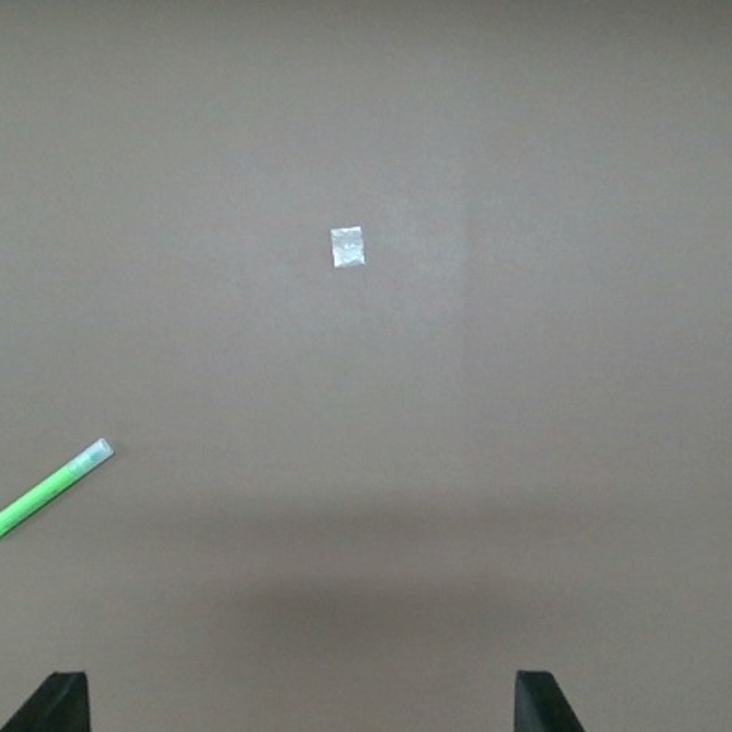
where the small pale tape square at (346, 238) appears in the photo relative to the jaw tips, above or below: above
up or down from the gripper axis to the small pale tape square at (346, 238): up
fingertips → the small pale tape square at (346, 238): 17.6 inches
